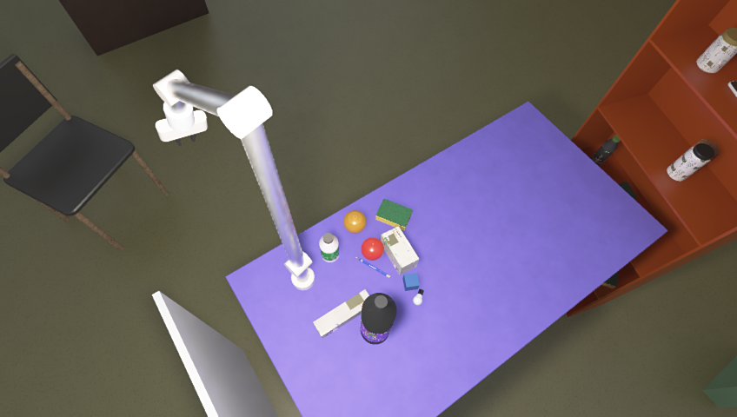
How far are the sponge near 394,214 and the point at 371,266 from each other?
0.19 meters.

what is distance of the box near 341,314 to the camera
1.23 meters.

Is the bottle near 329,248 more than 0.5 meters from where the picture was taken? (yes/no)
Yes.

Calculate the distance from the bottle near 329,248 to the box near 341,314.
0.20 meters.

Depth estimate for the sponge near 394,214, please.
1.40 meters.

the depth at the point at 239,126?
0.60 meters.

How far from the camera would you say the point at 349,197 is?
2.47 meters.

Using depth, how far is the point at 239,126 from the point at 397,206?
0.87 meters.

